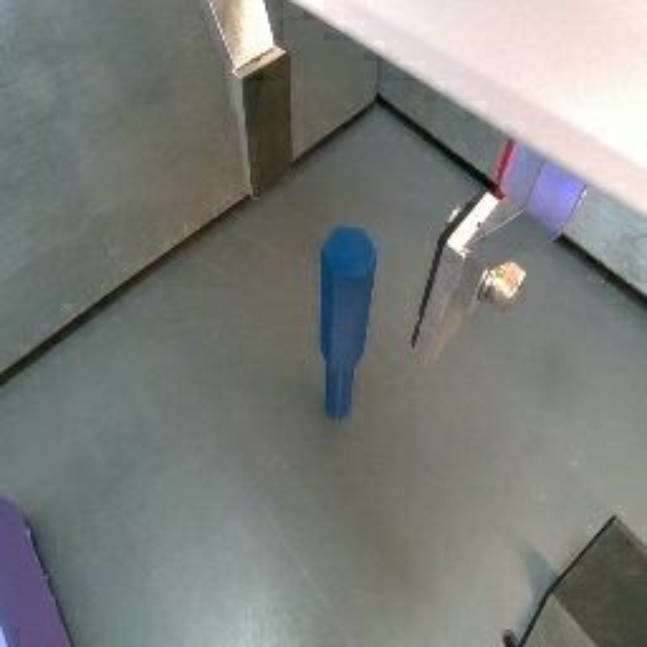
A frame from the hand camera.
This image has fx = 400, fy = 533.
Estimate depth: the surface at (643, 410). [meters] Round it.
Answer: 0.24 meters
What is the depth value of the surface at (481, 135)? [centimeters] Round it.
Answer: 32 centimeters
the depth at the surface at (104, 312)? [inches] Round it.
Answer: 11 inches
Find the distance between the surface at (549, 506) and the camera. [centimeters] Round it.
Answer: 21 centimeters
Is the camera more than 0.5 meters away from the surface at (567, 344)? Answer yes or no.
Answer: no
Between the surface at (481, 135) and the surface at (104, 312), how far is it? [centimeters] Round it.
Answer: 30 centimeters
